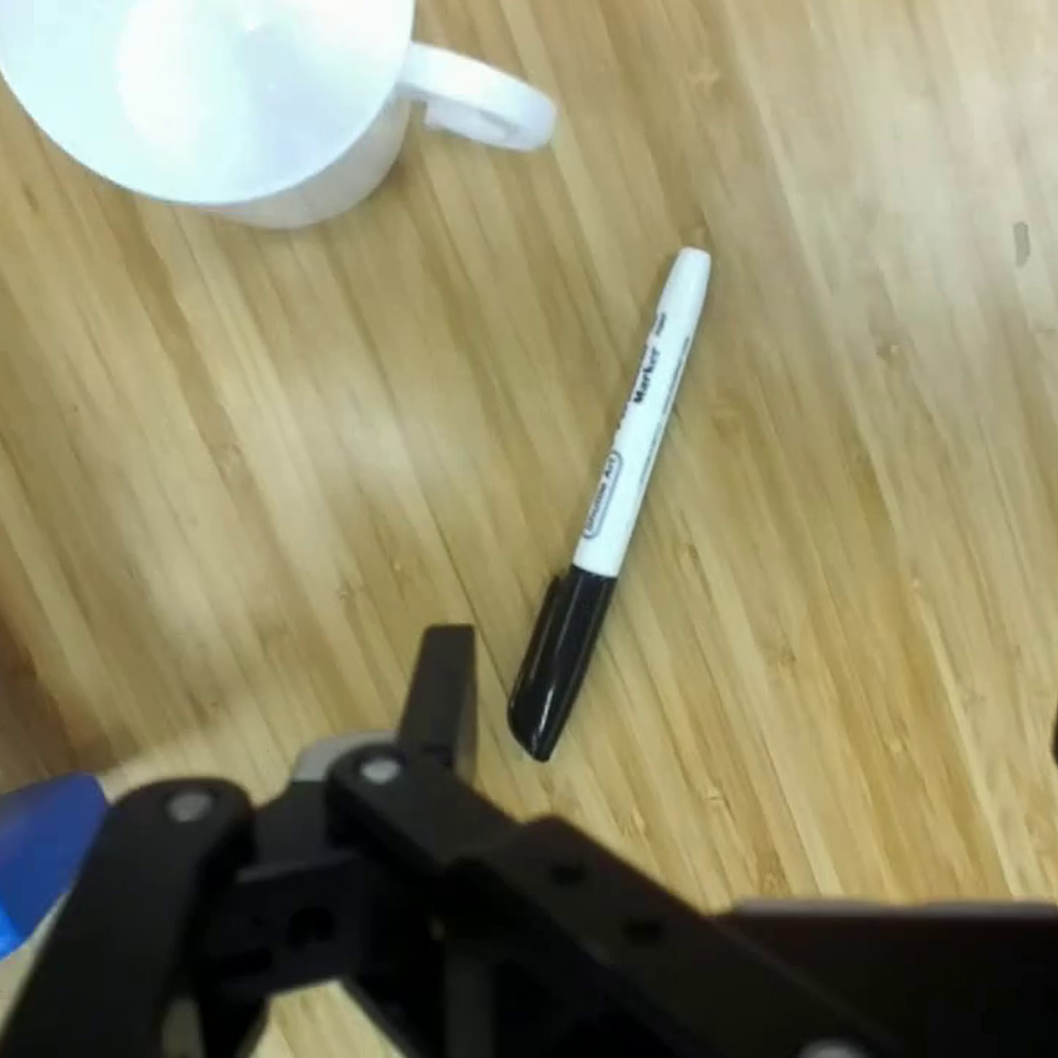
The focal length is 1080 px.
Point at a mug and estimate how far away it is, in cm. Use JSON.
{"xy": [222, 94], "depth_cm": 18.6}
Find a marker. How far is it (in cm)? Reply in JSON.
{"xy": [612, 501], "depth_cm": 27.7}
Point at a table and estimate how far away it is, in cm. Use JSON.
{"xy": [957, 443], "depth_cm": 29.5}
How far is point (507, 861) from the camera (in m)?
0.092
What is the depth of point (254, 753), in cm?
28.8
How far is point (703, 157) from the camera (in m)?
0.275
